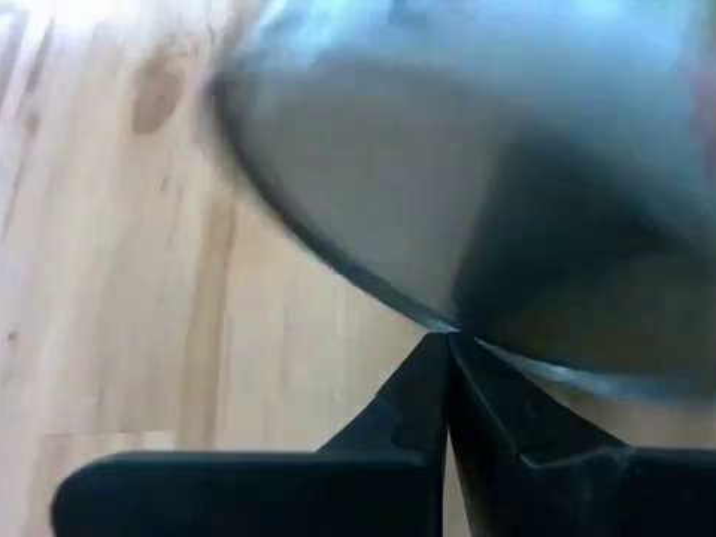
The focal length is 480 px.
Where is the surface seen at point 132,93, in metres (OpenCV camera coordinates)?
(-0.078, -0.061, 0.175)

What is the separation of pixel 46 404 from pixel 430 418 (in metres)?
0.120

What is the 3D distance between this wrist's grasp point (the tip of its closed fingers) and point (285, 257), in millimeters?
54

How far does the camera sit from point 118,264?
5.88 inches

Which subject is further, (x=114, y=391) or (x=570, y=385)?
(x=114, y=391)

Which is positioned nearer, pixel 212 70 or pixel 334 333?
pixel 334 333

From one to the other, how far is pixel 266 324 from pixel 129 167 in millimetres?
76

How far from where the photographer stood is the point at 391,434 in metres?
0.062

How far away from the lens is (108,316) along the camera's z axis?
0.144 meters

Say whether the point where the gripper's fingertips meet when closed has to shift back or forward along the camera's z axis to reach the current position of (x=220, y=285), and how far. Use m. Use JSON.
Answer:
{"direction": "forward", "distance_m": 0.029}

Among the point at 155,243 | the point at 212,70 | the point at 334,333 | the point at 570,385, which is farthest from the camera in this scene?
the point at 212,70

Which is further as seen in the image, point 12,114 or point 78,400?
point 12,114

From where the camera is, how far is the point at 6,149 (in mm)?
182

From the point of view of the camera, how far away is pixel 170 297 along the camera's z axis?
14.0cm

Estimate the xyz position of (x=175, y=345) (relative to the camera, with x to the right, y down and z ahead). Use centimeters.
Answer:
(-4.8, 2.1, 13.4)

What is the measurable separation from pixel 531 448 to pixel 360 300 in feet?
0.233

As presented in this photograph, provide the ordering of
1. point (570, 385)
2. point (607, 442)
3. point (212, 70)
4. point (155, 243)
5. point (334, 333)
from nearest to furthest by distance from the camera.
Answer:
point (607, 442) < point (570, 385) < point (334, 333) < point (155, 243) < point (212, 70)

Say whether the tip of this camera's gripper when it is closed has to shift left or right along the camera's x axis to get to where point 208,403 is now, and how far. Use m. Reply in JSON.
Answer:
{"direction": "left", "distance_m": 0.058}

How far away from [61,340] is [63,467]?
1.37 inches

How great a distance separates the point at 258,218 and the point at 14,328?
8.0 cm

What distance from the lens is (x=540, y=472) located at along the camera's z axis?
1.97 inches

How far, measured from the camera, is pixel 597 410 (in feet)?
0.323

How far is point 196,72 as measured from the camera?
17.0cm

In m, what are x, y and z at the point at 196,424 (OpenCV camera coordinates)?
(-0.040, 0.039, 0.124)

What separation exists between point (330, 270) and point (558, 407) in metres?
0.074

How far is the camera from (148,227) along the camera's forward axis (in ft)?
0.497

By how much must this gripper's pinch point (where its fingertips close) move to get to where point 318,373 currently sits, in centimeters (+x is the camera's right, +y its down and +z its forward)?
(-3.0, 0.6, 1.2)
